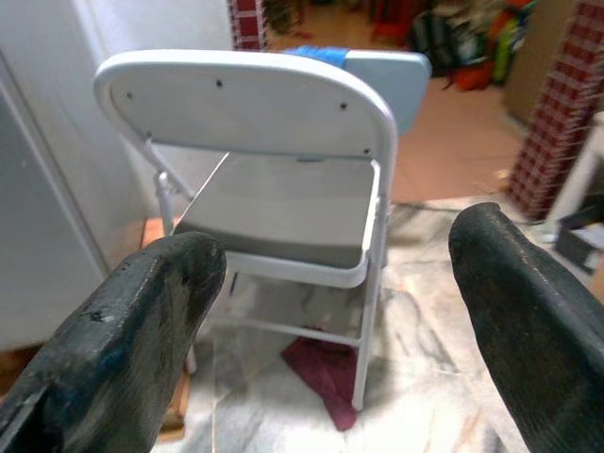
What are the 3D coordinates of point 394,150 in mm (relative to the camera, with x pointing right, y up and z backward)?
(122, 93, -496)

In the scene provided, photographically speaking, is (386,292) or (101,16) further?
(386,292)

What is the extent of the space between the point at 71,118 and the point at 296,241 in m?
0.466

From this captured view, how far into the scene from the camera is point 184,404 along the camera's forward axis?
0.867 m

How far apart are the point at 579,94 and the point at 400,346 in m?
0.854

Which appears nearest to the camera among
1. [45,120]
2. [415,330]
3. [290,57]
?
[290,57]

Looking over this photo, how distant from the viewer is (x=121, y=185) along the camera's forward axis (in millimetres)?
894

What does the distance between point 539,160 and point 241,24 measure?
3.390 feet

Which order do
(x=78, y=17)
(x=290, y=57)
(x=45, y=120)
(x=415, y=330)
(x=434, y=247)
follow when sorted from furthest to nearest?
(x=434, y=247) > (x=415, y=330) > (x=78, y=17) > (x=45, y=120) > (x=290, y=57)

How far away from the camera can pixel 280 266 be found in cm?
67.2

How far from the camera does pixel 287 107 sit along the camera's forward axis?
0.459 metres

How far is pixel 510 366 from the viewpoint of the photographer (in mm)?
74

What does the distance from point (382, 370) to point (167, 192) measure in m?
0.653

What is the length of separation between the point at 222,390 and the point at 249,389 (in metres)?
0.067

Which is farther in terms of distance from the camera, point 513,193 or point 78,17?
point 513,193

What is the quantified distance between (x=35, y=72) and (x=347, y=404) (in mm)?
873

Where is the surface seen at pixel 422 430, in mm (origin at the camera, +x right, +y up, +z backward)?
(266, -457, -823)

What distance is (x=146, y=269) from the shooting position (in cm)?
7.0

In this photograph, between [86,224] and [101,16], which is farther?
[101,16]

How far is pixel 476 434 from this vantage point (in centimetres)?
81.5

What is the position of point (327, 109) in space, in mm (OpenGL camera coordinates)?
(32, 133, -452)

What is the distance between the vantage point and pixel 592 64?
998 mm

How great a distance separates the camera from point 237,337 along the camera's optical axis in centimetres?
101.7
